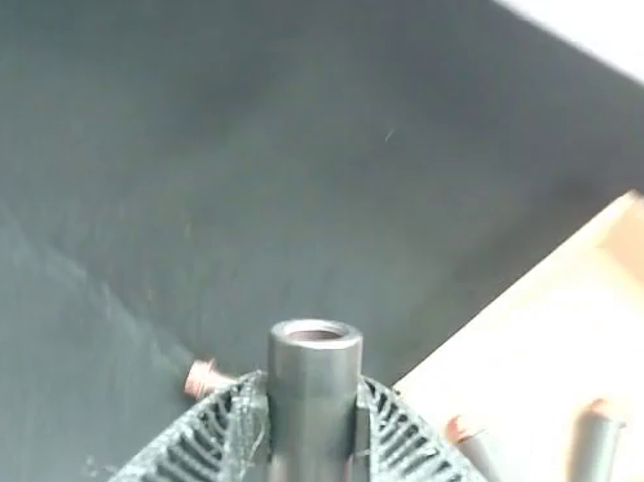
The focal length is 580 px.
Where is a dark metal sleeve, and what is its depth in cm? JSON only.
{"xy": [313, 441], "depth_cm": 12.2}
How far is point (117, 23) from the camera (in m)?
0.369
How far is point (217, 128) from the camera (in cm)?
34.9
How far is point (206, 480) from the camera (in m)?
0.098
